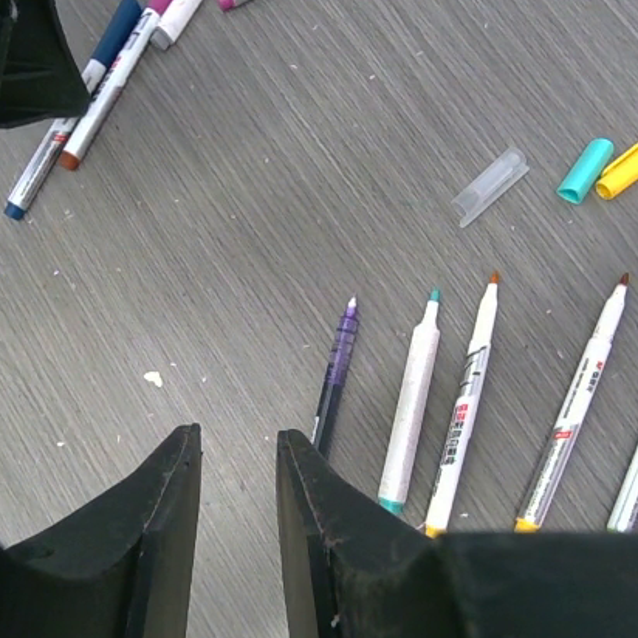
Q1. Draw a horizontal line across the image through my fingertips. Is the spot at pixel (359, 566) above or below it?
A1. below

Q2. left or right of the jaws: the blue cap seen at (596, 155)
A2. right

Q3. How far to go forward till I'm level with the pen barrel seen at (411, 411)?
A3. 0.09 metres

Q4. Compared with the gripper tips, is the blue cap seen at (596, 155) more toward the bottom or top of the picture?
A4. top

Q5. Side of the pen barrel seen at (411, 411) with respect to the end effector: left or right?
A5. right

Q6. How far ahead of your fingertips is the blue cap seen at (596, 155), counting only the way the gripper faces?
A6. 0.18 metres

